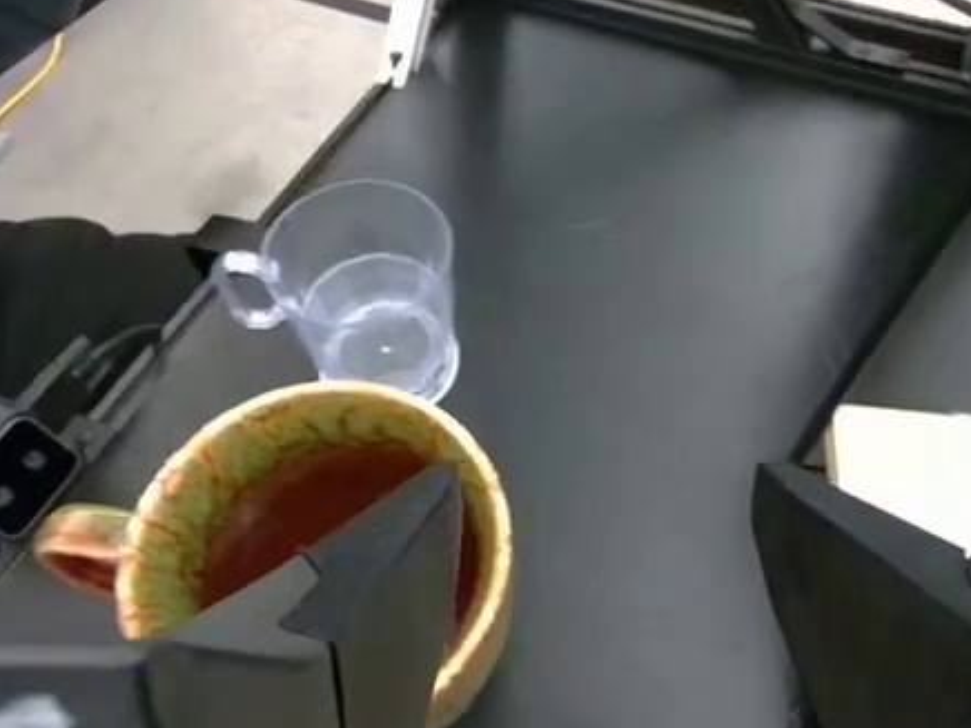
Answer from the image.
Seen from the camera, is the motion right or left when the hand shifts sideways from where the handle at (79, 542) is to where the brown mug at (321, 444) is? right
After giving the photo a quarter turn to the left, is the gripper above or below the handle at (79, 542)? above
Measuring the gap starting at the brown mug at (321, 444) and ending at the gripper, which direction would the ruler point, from the camera's view, right or left? right
